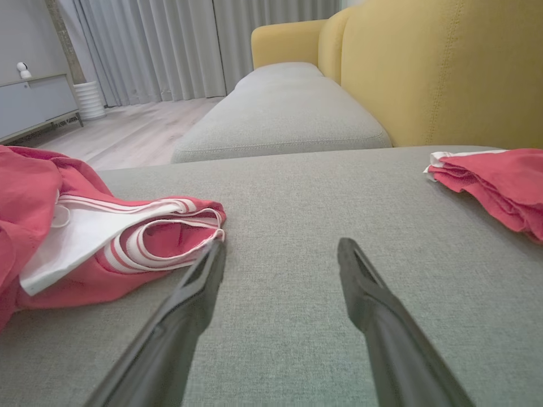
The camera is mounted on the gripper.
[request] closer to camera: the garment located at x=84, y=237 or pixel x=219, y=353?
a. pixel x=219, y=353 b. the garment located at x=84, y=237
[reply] a. pixel x=219, y=353
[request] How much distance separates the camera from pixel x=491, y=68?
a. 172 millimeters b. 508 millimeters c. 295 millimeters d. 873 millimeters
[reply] b. 508 millimeters
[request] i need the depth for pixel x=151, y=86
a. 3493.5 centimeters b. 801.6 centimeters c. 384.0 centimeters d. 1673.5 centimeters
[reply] c. 384.0 centimeters
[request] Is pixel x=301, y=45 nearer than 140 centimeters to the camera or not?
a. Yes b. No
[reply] b. No
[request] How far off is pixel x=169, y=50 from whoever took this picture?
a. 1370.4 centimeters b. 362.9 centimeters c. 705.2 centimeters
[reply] b. 362.9 centimeters
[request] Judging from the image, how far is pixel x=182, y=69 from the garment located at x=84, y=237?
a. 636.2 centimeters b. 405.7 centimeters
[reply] b. 405.7 centimeters
